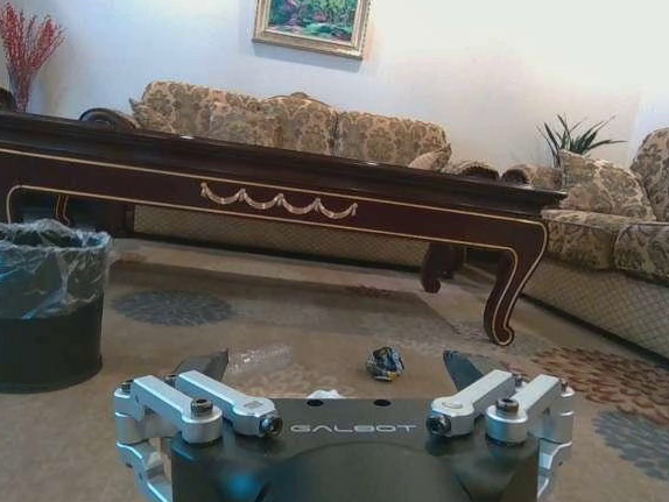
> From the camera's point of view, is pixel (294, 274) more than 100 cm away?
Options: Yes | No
Yes
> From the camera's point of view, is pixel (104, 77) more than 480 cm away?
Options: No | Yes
No
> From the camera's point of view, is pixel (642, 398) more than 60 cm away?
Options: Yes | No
Yes
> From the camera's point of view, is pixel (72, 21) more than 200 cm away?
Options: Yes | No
Yes
